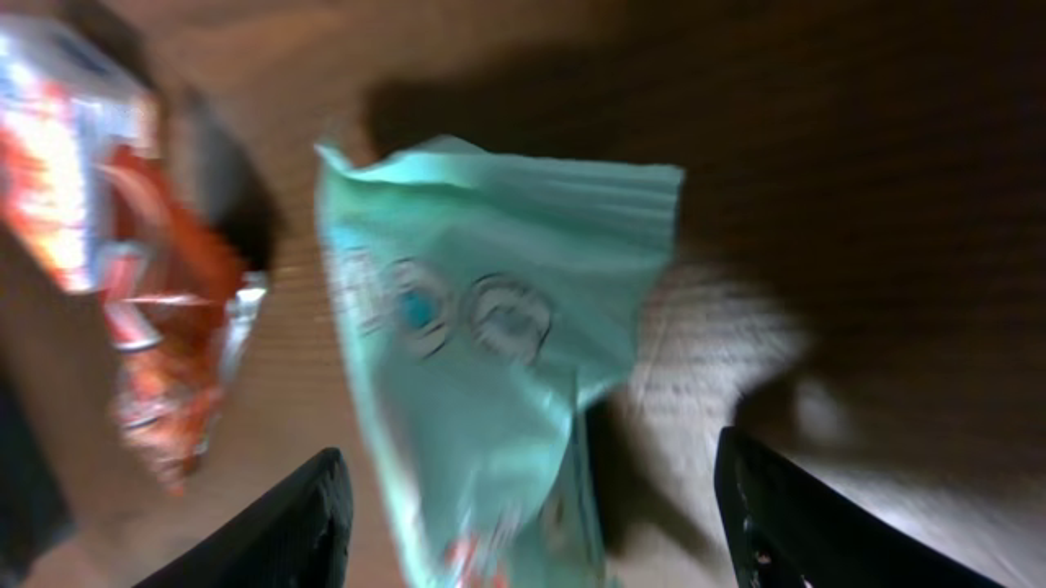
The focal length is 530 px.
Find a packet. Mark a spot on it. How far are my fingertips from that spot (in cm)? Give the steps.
Where the fingertips would meet: pixel (517, 486), depth ≈ 9.5 cm
Packet: pixel (77, 108), depth ≈ 14.6 cm
Ahead = object depth - fingertip depth = 14.6 - 9.5 = 5.1 cm
Right of the fingertips ≈ -12.2 cm
Down from the fingertips ≈ -8.6 cm
Straight-line distance = √(ahead² + right² + down²) = √(5.1² + (-12.2)² + (-8.6)²) = 15.8 cm
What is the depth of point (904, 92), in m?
0.069
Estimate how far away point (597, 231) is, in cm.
8.7
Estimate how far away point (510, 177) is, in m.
0.087
